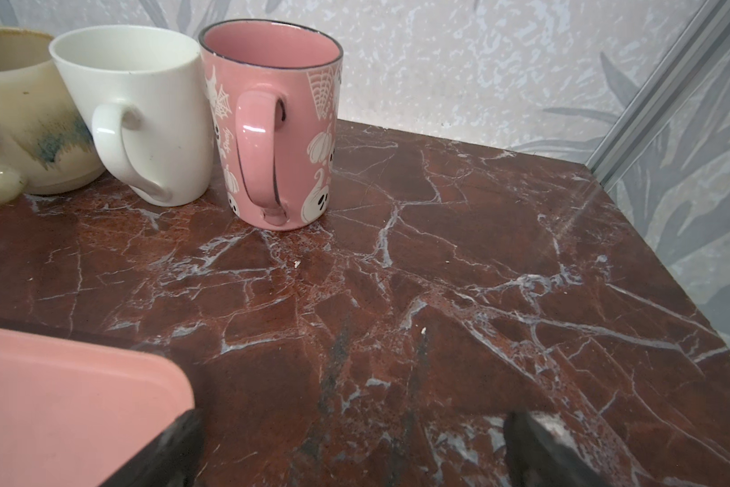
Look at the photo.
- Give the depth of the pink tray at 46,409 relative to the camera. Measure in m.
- 0.145 m.
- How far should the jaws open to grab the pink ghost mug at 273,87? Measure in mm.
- 77 mm.
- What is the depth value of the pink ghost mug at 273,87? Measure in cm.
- 16.6 cm.
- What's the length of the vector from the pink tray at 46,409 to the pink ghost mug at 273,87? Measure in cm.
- 18.7 cm.
